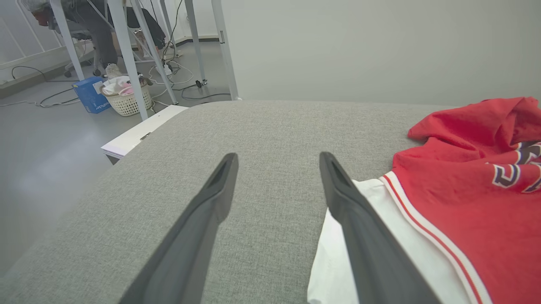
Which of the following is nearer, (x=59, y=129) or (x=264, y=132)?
(x=264, y=132)

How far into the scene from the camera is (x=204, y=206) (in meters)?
0.07

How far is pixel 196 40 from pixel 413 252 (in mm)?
1655

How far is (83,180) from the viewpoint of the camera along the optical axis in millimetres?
906

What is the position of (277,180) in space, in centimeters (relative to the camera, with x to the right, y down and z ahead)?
(0.8, 4.1, 23.9)

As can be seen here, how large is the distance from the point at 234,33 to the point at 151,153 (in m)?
0.45

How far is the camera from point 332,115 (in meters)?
0.35

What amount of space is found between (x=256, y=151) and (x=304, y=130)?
0.269 feet

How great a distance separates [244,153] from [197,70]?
1.90 metres

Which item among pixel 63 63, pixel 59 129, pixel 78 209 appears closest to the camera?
pixel 78 209

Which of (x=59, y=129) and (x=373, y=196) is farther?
(x=59, y=129)

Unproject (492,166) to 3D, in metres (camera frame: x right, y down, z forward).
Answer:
(0.204, 0.020, 0.180)

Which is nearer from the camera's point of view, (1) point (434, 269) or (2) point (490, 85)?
(1) point (434, 269)

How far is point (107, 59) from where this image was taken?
184.8cm

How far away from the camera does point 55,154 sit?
1.11 meters

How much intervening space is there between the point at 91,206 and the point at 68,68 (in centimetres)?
316.2

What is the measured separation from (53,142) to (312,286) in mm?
1762

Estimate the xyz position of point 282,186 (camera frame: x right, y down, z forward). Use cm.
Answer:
(1.3, 4.7, 23.2)

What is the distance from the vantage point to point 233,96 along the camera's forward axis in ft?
2.43

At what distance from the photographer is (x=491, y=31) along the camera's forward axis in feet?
1.40

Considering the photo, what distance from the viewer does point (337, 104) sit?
0.40 metres

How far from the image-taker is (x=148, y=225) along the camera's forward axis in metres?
0.21

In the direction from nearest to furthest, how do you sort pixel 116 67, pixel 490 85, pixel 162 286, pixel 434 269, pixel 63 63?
pixel 162 286 < pixel 434 269 < pixel 490 85 < pixel 116 67 < pixel 63 63
